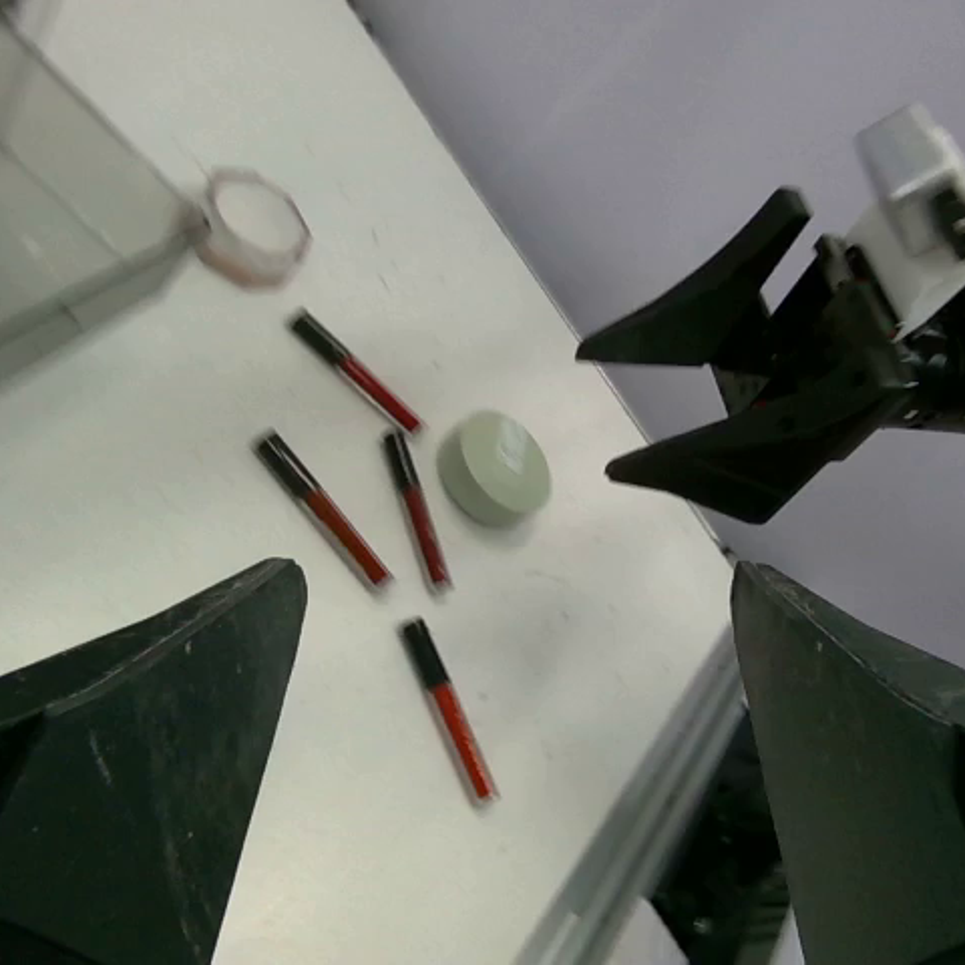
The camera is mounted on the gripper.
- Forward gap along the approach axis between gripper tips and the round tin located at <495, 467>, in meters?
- 0.249 m
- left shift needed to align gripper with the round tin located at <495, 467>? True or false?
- true
